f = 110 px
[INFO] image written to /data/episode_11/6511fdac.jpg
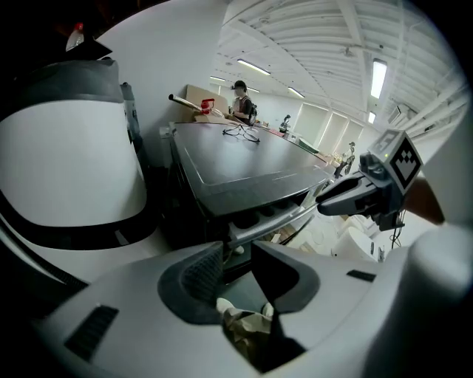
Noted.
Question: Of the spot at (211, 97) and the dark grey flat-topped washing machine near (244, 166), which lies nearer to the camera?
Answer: the dark grey flat-topped washing machine near (244, 166)

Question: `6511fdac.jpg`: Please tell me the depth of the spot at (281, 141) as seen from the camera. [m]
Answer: approximately 0.511 metres

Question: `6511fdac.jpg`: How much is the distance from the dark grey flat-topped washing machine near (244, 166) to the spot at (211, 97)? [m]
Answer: approximately 1.441 metres

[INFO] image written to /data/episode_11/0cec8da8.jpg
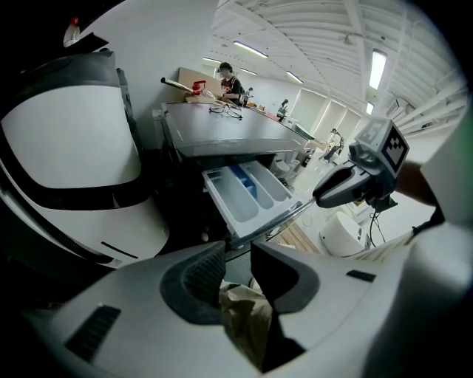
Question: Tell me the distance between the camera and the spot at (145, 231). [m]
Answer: approximately 0.345 metres

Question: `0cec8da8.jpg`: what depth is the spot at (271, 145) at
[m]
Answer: approximately 0.273 metres

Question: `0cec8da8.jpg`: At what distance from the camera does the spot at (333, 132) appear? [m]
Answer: approximately 3.972 metres

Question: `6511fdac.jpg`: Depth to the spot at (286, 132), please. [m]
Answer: approximately 5.299 metres

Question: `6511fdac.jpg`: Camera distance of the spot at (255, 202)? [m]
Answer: approximately 0.143 metres

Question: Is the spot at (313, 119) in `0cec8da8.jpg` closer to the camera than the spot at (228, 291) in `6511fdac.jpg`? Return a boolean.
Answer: false

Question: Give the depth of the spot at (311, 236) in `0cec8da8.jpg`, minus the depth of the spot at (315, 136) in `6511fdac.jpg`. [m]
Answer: -3.384 metres

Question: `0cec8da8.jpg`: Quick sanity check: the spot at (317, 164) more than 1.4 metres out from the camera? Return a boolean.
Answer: true

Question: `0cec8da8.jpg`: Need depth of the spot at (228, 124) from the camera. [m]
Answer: approximately 0.323 metres

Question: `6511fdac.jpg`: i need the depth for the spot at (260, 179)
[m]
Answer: approximately 0.189 metres

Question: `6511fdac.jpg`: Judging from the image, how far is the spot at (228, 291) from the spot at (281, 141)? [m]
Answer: approximately 1.001 metres

